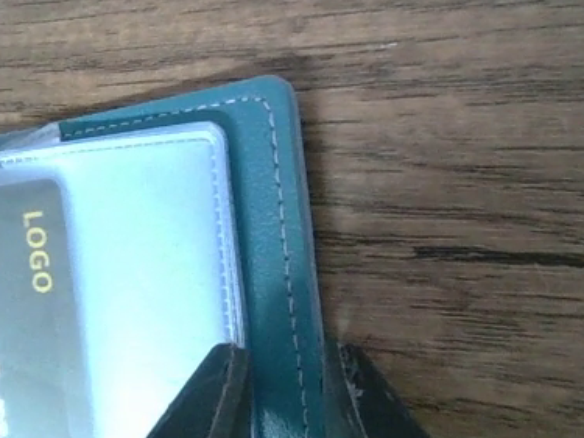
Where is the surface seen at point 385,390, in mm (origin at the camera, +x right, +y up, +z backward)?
(12, -21, -78)

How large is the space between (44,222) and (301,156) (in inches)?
2.02

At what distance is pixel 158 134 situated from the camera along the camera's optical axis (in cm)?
10.4

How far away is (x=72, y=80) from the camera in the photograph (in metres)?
0.122

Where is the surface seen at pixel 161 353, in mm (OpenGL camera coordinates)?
(-23, -23, -108)

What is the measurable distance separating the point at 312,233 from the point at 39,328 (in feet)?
0.182

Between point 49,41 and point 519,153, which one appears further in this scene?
point 49,41

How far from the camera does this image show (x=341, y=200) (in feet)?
0.327

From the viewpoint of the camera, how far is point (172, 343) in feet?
0.352

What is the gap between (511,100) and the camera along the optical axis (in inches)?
3.45

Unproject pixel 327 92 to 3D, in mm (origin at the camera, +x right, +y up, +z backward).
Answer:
(6, 21, -99)

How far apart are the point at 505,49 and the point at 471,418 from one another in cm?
5.5

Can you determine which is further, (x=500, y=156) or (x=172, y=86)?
(x=172, y=86)

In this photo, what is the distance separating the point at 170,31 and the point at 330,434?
7.5 cm

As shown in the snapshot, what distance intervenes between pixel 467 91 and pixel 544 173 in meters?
0.016

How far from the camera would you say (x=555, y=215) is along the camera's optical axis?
0.087m

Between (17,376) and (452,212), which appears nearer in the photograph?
(452,212)

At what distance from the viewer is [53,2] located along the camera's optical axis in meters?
0.123

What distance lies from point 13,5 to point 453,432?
0.121m

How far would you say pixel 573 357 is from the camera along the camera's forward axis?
0.087 metres

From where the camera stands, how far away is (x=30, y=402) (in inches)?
4.56
